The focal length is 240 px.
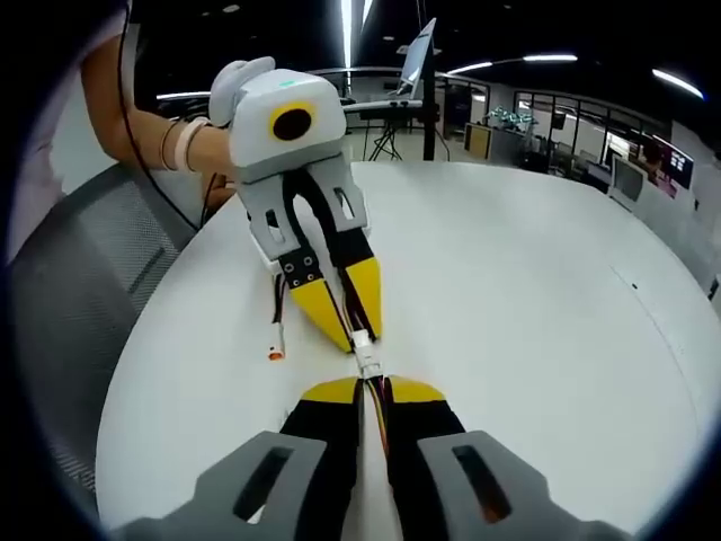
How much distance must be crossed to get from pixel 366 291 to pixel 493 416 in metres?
0.109

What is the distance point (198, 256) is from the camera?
241 mm

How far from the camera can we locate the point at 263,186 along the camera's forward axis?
0.146 m

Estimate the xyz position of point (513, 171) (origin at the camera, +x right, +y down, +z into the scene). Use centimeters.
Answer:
(40.2, -28.4, 53.0)

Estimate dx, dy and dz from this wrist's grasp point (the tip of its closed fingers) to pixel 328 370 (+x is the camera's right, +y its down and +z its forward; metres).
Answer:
(-0.036, 0.003, 0.007)

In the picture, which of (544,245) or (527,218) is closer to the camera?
(544,245)

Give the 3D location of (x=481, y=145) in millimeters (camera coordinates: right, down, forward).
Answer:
(2257, -2553, 3876)

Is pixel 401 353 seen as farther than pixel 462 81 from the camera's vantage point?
No

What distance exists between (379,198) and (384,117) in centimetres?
32.2

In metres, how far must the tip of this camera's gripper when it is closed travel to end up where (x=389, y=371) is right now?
0.007

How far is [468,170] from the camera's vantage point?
49.1 centimetres

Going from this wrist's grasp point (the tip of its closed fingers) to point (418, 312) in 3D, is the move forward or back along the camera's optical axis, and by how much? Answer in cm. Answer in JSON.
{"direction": "forward", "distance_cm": 4.2}

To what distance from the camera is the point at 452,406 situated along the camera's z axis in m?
0.113

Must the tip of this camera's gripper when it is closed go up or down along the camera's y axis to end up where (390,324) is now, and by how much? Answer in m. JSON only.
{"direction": "up", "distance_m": 0.020}

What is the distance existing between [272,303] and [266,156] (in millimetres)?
113

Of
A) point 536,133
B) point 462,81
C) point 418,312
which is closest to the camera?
point 418,312

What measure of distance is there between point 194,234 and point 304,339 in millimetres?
280

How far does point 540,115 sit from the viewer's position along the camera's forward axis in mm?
3346

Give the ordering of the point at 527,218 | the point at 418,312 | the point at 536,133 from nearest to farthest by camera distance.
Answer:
the point at 418,312
the point at 527,218
the point at 536,133

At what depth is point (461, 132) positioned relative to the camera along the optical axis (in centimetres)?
477.0

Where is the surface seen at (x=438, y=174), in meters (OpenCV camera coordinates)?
(0.148, -0.210, 0.457)

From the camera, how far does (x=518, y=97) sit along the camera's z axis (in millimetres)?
3631

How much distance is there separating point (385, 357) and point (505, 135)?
5.164 m

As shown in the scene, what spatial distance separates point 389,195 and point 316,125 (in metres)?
0.242

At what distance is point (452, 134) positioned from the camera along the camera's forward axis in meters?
4.872

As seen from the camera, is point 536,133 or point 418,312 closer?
point 418,312

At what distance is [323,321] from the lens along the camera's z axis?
0.137 metres
